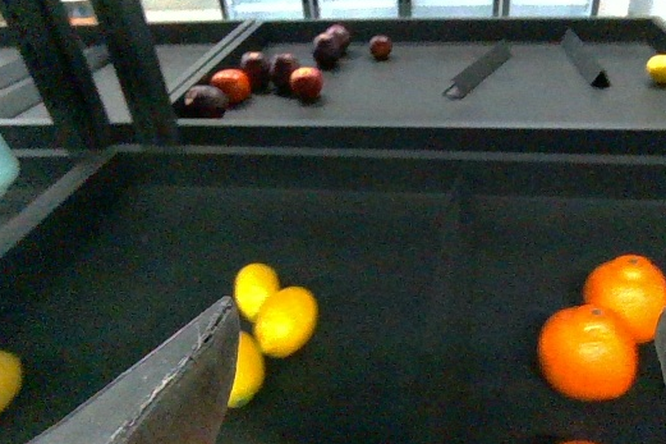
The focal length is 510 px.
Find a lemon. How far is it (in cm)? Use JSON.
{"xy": [286, 320], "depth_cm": 56.4}
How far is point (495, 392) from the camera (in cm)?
53.6
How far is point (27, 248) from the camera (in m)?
0.70
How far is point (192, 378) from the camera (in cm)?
7.9
